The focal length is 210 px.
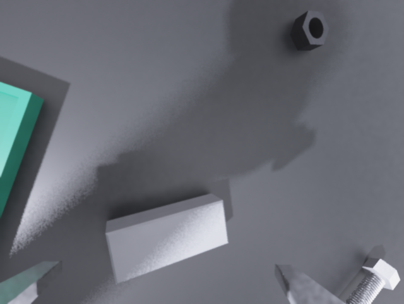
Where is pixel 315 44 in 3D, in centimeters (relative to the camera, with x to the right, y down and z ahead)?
(9.2, -8.8, 17.5)

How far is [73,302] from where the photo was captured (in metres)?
0.131

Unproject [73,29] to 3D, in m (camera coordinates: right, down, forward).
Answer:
(-0.074, -0.071, 0.123)

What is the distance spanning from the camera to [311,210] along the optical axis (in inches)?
7.97

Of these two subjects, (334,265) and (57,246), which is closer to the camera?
(57,246)

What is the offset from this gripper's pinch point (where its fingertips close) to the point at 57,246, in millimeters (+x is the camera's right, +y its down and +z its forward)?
(-70, 2, 28)

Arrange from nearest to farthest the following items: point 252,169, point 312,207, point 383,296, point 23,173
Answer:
1. point 23,173
2. point 252,169
3. point 312,207
4. point 383,296

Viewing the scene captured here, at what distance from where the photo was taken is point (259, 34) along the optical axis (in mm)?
170

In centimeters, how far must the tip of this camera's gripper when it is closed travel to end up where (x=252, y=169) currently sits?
10.2

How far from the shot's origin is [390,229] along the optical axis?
0.253 metres

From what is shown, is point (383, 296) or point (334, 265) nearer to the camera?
point (334, 265)

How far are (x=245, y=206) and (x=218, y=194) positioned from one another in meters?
0.028

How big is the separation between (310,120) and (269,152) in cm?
5.3

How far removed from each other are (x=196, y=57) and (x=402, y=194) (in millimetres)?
293

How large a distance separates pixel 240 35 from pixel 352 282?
27.4 centimetres

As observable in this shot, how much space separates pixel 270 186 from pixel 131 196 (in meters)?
0.114

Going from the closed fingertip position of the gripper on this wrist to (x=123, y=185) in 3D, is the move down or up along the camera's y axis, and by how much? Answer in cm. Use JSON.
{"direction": "up", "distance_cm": 3.2}

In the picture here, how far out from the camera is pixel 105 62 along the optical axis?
13.0cm

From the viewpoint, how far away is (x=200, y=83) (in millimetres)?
154

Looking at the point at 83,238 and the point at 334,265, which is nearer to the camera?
the point at 83,238

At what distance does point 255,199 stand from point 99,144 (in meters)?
0.125

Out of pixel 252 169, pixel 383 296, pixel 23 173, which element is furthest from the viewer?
pixel 383 296

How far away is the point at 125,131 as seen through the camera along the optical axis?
5.39 inches

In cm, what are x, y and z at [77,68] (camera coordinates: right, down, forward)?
(-7.3, -4.9, 12.5)

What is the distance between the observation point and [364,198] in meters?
0.232

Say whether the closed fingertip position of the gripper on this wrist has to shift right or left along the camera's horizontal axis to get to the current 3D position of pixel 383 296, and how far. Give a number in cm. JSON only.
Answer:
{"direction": "right", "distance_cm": 23.2}

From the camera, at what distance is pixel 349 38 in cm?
20.9
